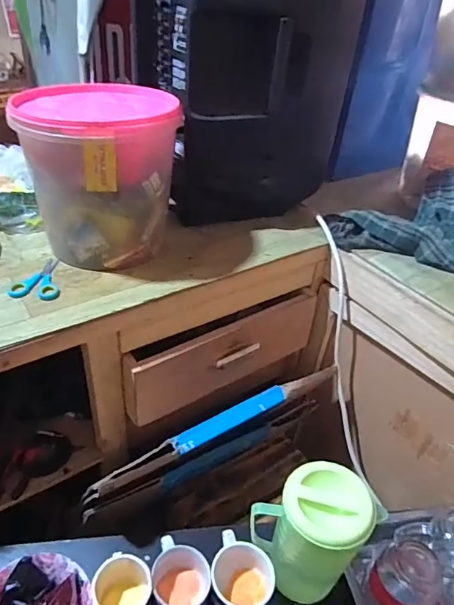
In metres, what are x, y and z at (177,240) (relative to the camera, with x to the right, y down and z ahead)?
(-0.092, -0.114, 0.834)

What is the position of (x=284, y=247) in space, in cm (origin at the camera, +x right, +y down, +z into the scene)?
(10.6, -10.3, 85.8)

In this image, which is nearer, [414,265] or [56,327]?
[56,327]

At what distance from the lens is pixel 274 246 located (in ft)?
2.827

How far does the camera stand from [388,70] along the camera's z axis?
46.05 inches

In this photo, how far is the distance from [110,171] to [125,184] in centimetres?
3.1

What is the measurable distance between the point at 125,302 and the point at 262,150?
0.378m

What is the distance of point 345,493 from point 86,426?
1.748ft

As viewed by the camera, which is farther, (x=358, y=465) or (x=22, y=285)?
(x=358, y=465)

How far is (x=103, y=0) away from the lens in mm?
1112

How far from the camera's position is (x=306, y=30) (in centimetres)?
72.4

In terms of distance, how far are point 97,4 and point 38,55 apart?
0.418m

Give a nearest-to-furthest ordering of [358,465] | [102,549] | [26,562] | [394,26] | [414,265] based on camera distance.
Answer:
[26,562] → [102,549] → [414,265] → [358,465] → [394,26]

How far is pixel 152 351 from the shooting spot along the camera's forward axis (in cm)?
75.4

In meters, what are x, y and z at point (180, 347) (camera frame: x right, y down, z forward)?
(-0.082, 0.079, 0.781)

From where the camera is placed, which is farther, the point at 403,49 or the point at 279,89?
the point at 403,49

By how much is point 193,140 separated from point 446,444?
0.710 metres

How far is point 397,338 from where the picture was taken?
0.827 metres

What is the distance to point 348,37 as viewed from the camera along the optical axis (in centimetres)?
77.4

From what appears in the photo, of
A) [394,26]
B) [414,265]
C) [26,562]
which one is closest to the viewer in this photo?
[26,562]

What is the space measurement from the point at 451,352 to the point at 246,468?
1.526 ft

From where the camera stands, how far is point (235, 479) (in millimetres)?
930

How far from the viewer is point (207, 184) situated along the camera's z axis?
0.839m
